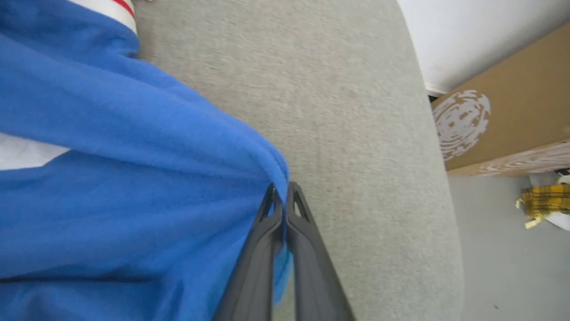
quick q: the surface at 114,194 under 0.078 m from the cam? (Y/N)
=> N
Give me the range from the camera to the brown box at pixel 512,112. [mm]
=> 498 mm
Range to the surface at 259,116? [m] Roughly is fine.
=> 0.17 m
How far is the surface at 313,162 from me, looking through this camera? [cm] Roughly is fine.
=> 17 cm
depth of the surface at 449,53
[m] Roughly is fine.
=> 0.55 m
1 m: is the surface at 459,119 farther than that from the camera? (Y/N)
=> N
